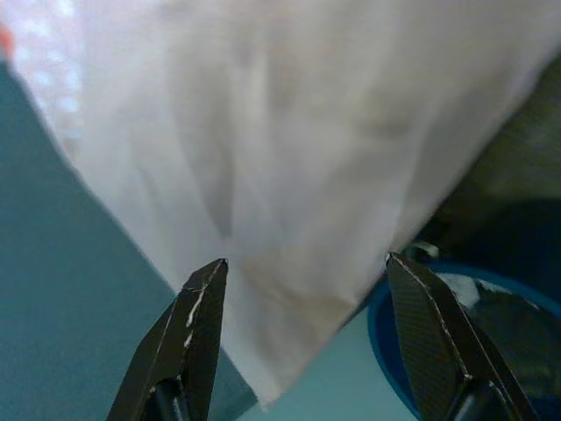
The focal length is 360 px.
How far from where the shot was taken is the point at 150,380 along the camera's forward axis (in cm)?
6.6

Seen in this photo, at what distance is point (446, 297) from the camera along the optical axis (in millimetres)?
85

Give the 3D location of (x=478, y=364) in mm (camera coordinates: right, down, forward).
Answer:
(38, 30, 69)

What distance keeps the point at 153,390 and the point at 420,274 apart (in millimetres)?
68

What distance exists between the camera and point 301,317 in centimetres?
13.0

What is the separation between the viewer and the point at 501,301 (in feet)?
1.529

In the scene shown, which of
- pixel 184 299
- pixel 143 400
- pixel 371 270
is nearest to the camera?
pixel 143 400

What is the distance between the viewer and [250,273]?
12.9 centimetres

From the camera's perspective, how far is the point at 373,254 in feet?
0.409

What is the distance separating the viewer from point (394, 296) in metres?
0.109

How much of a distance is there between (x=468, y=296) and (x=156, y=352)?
51.1cm

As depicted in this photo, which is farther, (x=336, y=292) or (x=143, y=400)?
(x=336, y=292)

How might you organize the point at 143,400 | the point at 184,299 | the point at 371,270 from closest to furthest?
1. the point at 143,400
2. the point at 184,299
3. the point at 371,270

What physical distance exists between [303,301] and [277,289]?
0.034 ft

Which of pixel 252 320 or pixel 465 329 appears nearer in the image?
pixel 465 329

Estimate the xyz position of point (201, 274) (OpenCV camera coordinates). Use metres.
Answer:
(-0.022, 0.017, 0.098)

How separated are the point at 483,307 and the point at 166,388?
520mm

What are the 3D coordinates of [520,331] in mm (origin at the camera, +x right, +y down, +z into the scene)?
(312, 157, 463)

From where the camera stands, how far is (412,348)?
9.0 centimetres

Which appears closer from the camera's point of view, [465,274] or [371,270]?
[371,270]

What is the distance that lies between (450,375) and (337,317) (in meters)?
0.062

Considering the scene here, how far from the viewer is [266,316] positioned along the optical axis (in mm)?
131
